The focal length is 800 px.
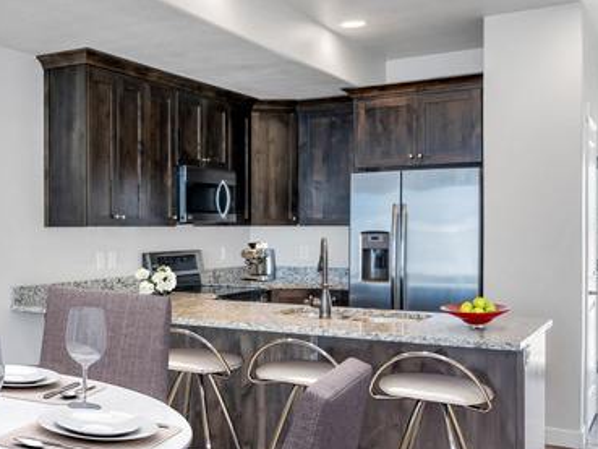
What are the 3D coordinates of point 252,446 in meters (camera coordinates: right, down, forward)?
(-0.23, 1.04, 3.72)

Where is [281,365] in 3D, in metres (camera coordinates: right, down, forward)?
(-0.09, 0.59, 3.35)

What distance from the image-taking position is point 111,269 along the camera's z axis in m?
5.19

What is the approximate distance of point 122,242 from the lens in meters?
5.29

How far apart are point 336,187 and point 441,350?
3.12 metres

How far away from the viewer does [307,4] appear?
4669 millimetres

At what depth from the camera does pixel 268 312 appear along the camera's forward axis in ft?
12.9

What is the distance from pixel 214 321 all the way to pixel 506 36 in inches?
103

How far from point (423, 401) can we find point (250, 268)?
3441mm

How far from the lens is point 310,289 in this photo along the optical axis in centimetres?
619

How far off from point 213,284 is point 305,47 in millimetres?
2002

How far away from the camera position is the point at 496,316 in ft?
12.4

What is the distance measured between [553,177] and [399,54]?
1.73 metres

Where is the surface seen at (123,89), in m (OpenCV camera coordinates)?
(-1.07, -0.82, 4.77)

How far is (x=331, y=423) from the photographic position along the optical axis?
150 cm

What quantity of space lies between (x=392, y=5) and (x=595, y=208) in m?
1.87

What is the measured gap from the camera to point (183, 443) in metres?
1.72

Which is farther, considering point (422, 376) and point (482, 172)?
point (482, 172)

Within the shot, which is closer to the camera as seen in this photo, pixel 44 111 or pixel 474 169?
pixel 44 111

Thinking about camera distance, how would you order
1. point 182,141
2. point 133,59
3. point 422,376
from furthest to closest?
point 182,141, point 133,59, point 422,376

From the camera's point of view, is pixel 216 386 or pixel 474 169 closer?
pixel 216 386

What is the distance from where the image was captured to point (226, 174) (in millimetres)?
5960

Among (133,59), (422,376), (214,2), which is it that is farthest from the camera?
(133,59)
